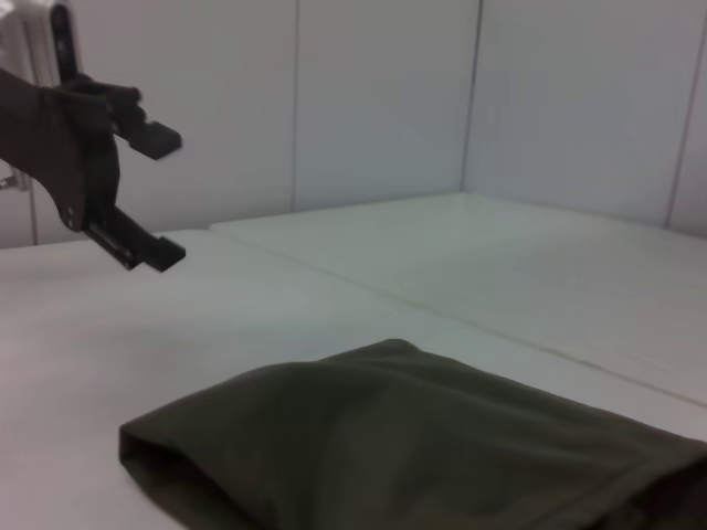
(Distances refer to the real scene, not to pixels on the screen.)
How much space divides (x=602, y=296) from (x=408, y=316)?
9.06 inches

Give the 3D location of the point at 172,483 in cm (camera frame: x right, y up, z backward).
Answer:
(-9.5, -11.0, -34.3)

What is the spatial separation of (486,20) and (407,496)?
3.522 feet

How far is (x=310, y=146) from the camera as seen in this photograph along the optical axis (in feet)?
3.544

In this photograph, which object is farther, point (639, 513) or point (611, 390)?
point (611, 390)

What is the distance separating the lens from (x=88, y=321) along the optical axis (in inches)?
22.27

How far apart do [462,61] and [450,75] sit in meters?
0.038

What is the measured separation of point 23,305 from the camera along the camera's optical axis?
0.598 meters

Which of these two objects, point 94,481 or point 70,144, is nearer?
point 94,481

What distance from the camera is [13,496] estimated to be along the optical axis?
0.328m

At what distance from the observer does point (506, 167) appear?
4.117ft

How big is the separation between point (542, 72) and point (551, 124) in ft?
0.296

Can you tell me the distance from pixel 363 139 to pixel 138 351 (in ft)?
2.366

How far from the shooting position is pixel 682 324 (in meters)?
0.633

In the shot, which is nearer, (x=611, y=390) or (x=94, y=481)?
(x=94, y=481)

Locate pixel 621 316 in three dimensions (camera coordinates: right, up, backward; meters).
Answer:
(0.251, -0.048, -0.646)

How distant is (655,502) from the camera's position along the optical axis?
1.108 feet

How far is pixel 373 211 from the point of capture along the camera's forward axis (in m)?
1.121

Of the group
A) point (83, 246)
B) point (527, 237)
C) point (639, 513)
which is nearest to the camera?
point (639, 513)

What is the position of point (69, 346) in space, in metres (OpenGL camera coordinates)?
(-0.222, -0.061, -0.515)

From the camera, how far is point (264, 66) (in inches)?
38.99

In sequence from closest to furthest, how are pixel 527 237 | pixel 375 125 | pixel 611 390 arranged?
1. pixel 611 390
2. pixel 527 237
3. pixel 375 125

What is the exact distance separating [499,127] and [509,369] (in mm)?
828
